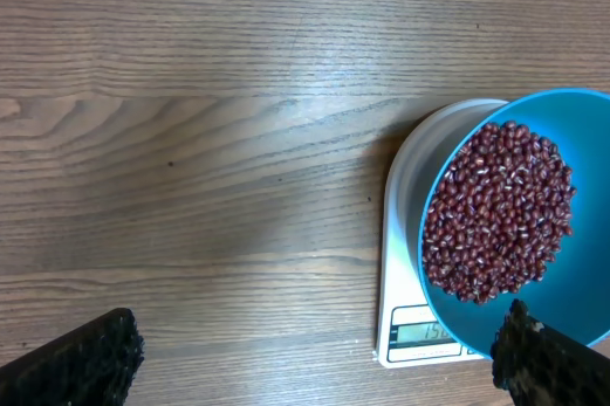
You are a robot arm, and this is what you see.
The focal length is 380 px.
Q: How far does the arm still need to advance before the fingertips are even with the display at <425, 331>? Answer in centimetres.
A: about 16.5 centimetres
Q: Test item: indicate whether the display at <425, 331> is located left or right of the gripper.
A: right
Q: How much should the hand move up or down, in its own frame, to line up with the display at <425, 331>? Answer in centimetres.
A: down 16.9 centimetres
